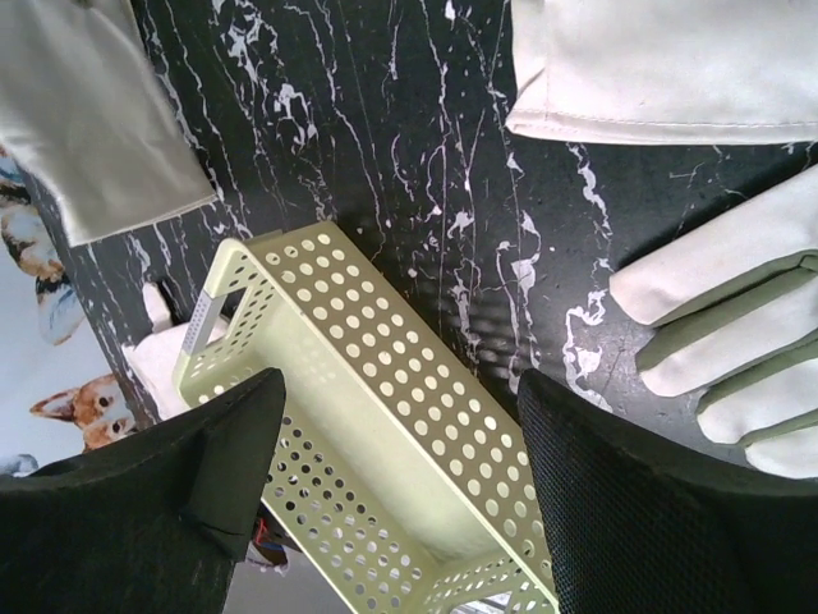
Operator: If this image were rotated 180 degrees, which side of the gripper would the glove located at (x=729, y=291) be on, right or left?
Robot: left
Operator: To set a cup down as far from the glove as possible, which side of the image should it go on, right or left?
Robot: left
